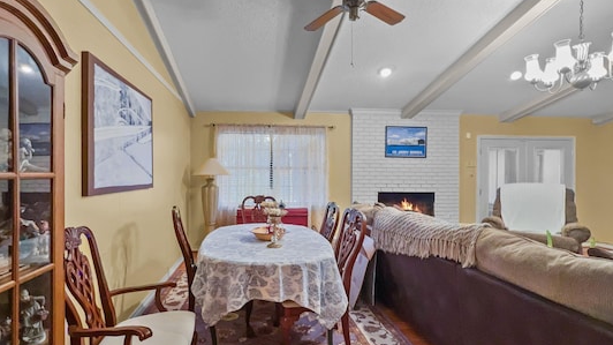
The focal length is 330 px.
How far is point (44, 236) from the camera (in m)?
1.093
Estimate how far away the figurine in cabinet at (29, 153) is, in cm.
101.6
